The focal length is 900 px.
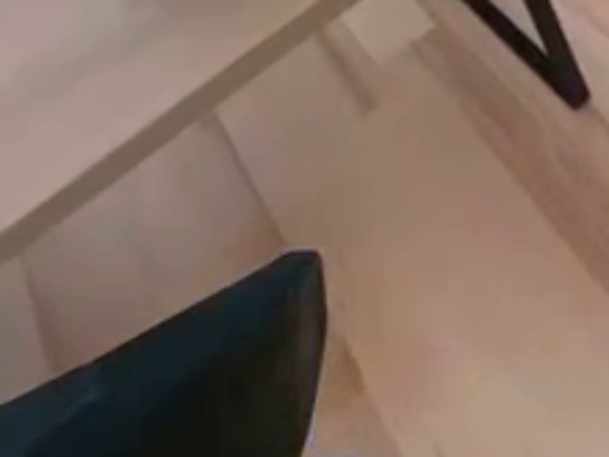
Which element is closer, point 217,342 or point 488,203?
point 217,342

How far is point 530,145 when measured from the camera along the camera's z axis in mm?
435

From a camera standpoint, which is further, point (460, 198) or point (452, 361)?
point (460, 198)

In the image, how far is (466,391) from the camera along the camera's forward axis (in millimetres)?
391

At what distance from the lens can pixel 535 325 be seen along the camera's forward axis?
38.9cm

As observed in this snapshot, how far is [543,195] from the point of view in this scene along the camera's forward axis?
0.417 metres

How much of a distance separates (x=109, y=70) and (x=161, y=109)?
4.0 cm

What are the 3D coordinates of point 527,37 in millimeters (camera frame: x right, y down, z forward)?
(118, -102, 465)

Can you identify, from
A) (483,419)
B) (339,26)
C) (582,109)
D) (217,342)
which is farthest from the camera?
(339,26)

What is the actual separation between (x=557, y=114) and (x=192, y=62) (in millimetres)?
185

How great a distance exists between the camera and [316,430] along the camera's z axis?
42.1 cm

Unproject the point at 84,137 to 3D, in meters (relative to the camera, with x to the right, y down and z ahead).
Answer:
(-0.078, -0.035, 0.358)

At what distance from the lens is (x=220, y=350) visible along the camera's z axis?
0.276ft

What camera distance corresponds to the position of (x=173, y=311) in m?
0.499

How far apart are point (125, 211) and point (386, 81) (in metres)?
0.167

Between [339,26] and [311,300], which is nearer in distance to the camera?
[311,300]

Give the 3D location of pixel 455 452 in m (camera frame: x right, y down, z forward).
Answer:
(0.064, 0.093, 0.381)

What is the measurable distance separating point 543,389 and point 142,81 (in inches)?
7.93

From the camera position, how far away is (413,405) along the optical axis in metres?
0.402

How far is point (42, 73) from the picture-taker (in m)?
0.392

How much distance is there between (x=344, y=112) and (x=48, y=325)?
19.5 cm

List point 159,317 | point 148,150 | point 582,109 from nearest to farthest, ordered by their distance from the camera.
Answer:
point 148,150
point 582,109
point 159,317

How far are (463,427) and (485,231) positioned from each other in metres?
0.093
